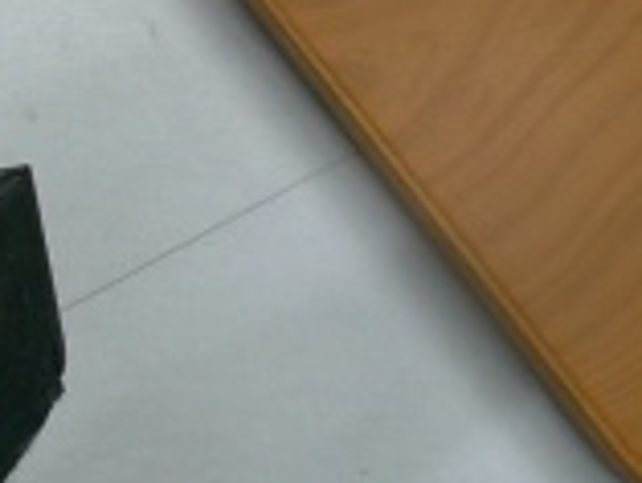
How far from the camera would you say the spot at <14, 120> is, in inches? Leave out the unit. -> 7.6
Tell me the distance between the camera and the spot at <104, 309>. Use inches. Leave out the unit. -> 6.9
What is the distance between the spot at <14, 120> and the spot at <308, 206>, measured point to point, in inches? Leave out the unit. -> 2.5
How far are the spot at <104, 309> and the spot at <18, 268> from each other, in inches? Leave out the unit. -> 3.6
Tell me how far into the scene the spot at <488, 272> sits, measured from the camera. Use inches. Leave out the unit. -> 7.0
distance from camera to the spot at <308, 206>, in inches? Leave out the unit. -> 7.5
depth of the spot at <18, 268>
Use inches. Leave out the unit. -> 3.4
